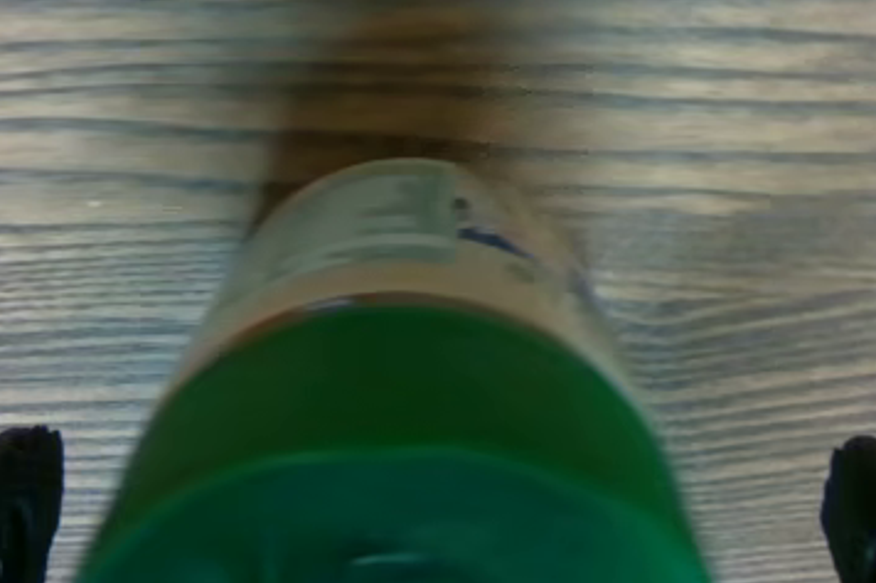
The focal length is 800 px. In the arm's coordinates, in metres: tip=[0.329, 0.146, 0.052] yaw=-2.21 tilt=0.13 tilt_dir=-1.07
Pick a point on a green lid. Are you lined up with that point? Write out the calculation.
Green lid: at (404, 505)
Where the gripper would land: (432, 271)
Offset right in the picture ≈ -0.004 m
Offset up in the picture ≈ 0.017 m, ignoring height (the point only appears below the landing spot because of the viewpoint)
Picture right, in the arm's axes = (cos(yaw), sin(yaw)) = (cos(-2.21), sin(-2.21)) = (-0.597, -0.803)
Picture up, in the arm's axes = (-sin(yaw), cos(yaw)) = (0.803, -0.597)
Move = offset right * picture right + offset up * picture up = -0.004 * (-0.597, -0.803) + 0.017 * (0.803, -0.597) = (0.016, -0.007) m
New position = tip + move = (0.329, 0.146) + (0.016, -0.007) = (0.345, 0.139) m
Length of the move = sqrt(0.016^2 + (-0.007)^2) = 0.017 m
Lined up (within 0.02 m)? 0.017 < 0.02, so yes
